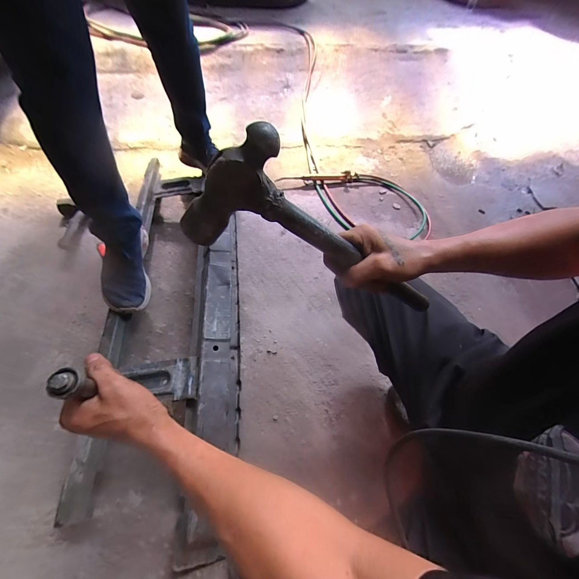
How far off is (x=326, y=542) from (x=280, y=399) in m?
0.500

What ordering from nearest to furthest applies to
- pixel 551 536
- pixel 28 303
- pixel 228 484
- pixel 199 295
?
pixel 551 536 < pixel 228 484 < pixel 199 295 < pixel 28 303

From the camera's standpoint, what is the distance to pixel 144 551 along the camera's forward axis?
21.83 inches

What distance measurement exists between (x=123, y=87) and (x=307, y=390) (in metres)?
1.602

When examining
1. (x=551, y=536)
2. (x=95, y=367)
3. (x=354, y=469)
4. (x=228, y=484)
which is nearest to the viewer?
(x=551, y=536)

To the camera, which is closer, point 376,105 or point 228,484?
point 228,484

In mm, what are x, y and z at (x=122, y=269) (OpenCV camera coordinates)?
(-443, -53, 725)

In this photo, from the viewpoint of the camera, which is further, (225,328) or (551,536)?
(225,328)

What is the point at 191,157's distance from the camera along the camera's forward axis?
98.7cm

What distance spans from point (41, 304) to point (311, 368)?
838 millimetres

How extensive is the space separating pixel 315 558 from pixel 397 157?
1475 mm

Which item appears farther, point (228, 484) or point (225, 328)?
point (225, 328)

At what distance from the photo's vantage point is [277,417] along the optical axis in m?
0.694

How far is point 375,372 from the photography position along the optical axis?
0.760 meters

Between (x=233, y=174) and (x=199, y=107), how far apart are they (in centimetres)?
79.8

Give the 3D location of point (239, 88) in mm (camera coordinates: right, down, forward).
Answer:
(-252, -1024, 1387)

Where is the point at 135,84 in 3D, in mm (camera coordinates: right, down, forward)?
(-738, -981, 1306)

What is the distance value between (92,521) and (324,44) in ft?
7.598

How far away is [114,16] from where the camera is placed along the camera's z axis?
5.635 ft

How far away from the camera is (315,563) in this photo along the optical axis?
215 mm

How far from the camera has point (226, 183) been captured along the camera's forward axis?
23.4 cm

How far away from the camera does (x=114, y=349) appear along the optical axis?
680 millimetres

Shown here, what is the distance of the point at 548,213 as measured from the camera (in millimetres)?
344
